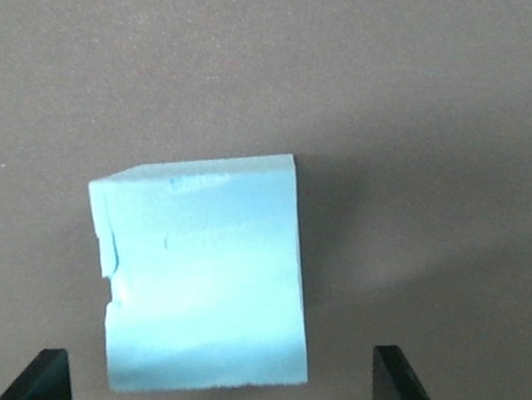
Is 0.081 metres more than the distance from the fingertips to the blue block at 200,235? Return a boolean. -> True
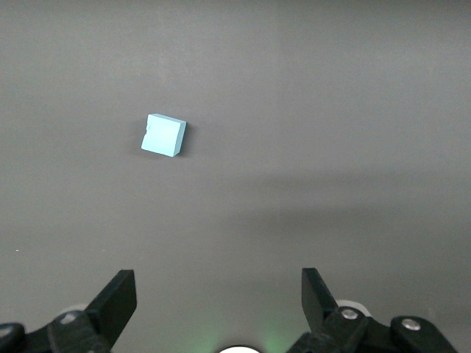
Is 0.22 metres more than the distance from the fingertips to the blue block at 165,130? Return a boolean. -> False
